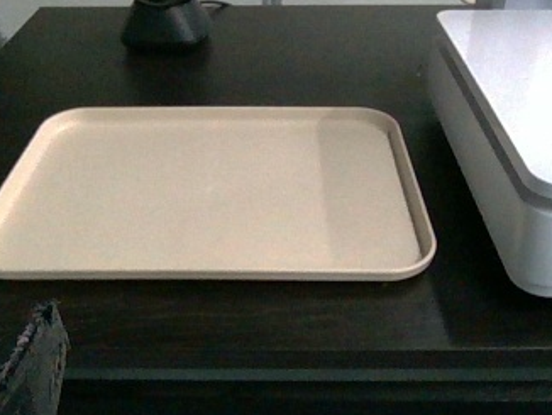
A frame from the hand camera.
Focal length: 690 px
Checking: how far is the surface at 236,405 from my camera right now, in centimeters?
Estimated at 38.5 centimeters.
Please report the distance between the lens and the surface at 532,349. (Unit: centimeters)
That's 38.1 centimeters.
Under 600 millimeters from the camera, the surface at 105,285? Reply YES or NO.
YES
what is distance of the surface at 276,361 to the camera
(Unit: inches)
14.9 inches.
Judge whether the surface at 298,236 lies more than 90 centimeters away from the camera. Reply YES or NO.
NO
